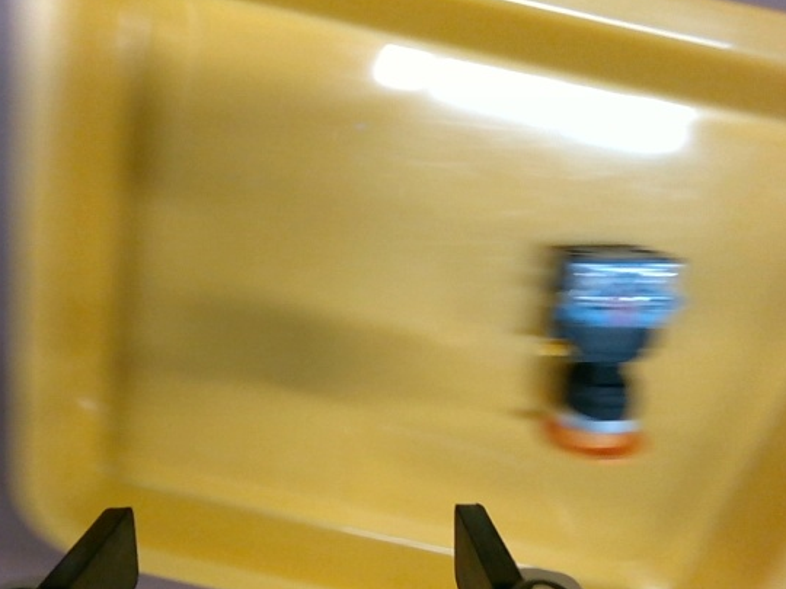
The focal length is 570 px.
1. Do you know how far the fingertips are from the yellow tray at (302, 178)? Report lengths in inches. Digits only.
4.7
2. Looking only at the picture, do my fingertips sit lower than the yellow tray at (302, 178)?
yes
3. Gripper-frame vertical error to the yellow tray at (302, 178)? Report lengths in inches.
up 4.1
